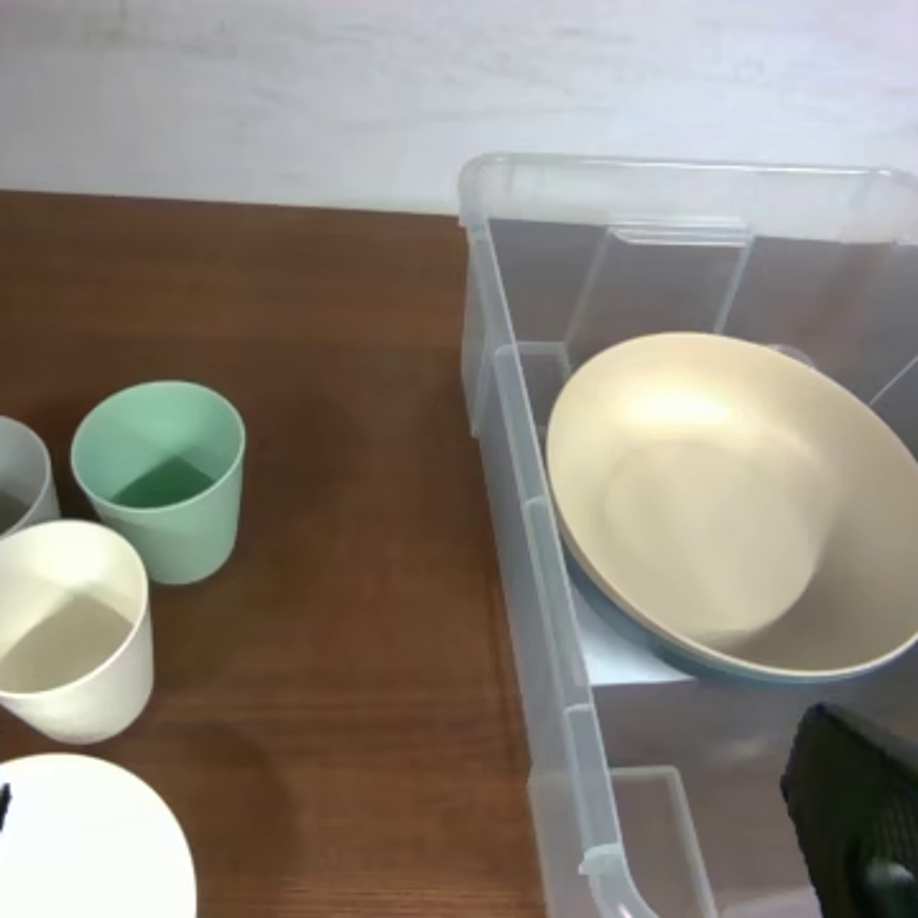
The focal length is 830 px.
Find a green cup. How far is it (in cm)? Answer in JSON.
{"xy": [159, 442], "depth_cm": 41.8}
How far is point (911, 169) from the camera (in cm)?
61.8
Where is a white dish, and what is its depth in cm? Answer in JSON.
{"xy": [743, 493], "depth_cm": 47.7}
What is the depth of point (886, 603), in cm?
41.5
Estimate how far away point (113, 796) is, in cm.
32.1
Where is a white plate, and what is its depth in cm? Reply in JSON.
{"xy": [90, 858], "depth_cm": 33.0}
